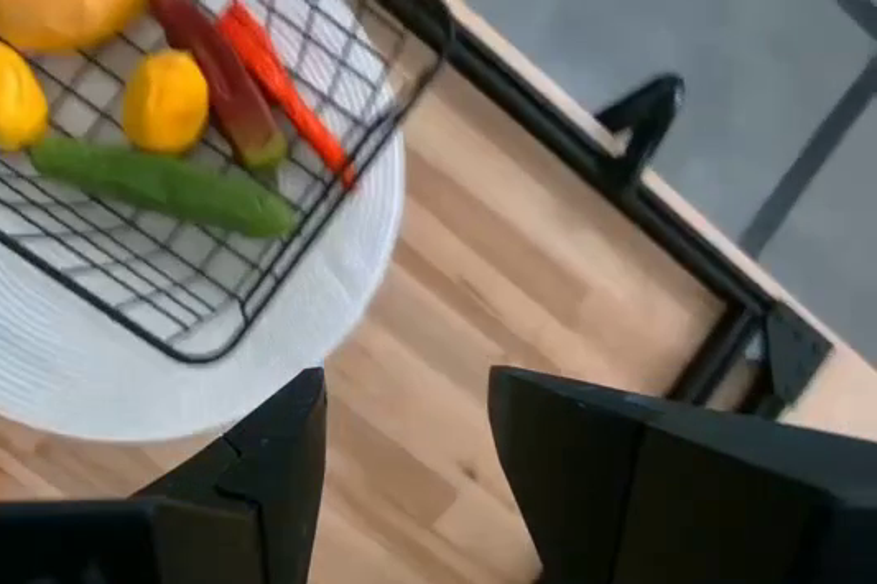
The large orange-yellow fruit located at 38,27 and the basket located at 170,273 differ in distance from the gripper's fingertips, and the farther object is the large orange-yellow fruit.
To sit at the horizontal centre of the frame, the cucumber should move right.
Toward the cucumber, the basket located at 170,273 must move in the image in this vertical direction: up.
